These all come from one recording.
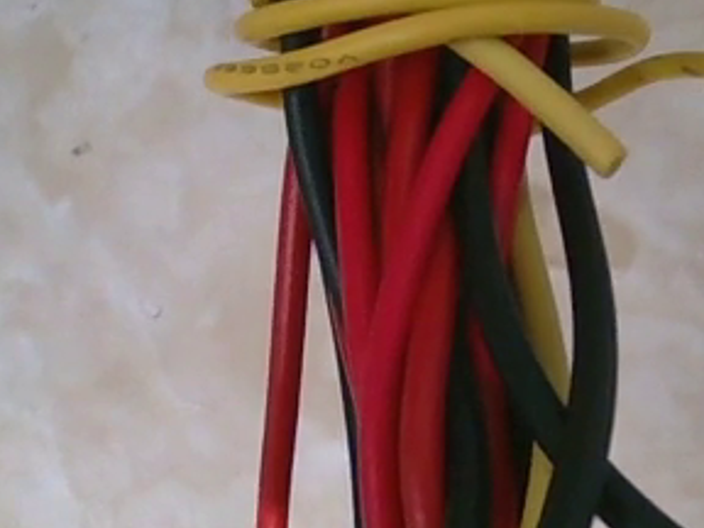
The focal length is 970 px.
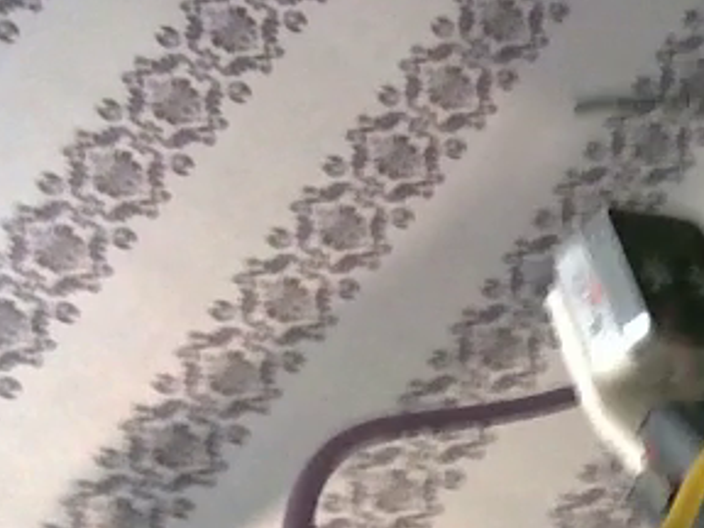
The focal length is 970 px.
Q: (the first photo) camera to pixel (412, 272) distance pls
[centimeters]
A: 7.6 centimetres
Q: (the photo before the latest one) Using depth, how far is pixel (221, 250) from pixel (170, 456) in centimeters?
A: 6.2 centimetres
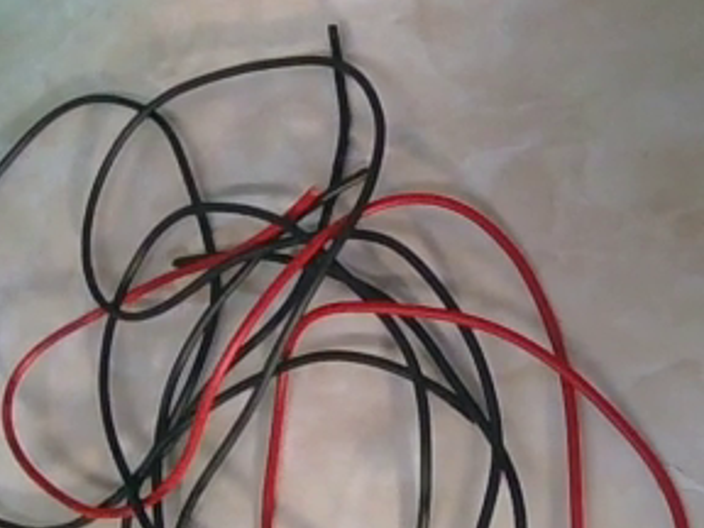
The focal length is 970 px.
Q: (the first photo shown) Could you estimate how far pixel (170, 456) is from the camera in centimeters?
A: 28.3 centimetres
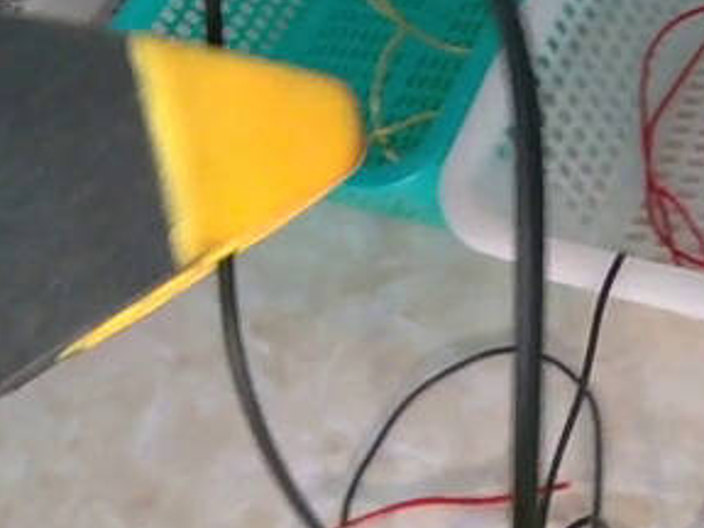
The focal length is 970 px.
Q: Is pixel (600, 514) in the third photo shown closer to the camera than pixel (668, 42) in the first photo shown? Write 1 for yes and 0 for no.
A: 1
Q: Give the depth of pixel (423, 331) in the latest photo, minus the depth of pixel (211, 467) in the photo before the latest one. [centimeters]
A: 20.4 centimetres
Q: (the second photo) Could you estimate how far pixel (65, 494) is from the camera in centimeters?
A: 63.3 centimetres
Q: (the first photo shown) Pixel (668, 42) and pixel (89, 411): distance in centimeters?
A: 21.1 centimetres
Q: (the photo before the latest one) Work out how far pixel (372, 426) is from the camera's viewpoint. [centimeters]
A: 28.3 centimetres
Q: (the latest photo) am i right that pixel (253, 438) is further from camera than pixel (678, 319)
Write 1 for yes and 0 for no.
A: 1
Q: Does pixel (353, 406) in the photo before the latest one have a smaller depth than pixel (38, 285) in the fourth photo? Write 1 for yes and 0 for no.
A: 0
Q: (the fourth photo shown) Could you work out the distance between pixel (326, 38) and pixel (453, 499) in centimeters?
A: 33.7 centimetres
